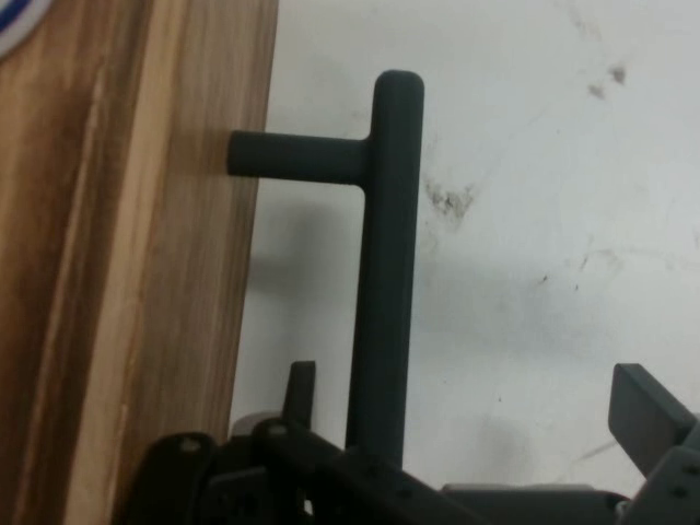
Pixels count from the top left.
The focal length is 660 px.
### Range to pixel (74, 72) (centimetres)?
It's 11.5 centimetres away.

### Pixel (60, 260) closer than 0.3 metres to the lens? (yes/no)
yes

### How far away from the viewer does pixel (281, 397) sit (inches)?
I'd say 9.5 inches.

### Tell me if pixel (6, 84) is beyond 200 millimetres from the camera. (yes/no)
no

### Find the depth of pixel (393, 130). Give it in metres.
Roughly 0.187 metres from the viewpoint.

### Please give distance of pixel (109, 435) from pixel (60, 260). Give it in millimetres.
Straight line: 29 millimetres.

